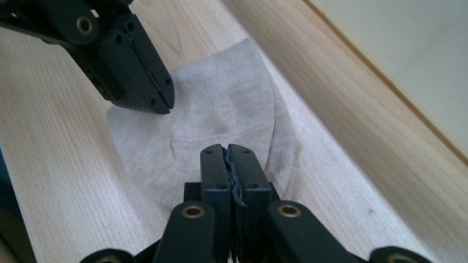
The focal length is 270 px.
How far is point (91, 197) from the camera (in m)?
0.149
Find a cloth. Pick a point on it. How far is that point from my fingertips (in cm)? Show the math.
Where the fingertips would meet: pixel (223, 163), depth ≈ 11.2 cm
Cloth: pixel (229, 110), depth ≈ 13.2 cm
Ahead = object depth - fingertip depth = 13.2 - 11.2 = 2.0 cm
Right of the fingertips ≈ 0.4 cm
Down from the fingertips ≈ -2.4 cm
Total distance = √(ahead² + right² + down²) = √(2.0² + 0.4² + (-2.4)²) = 3.1 cm
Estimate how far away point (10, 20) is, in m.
0.071
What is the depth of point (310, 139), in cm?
14.7
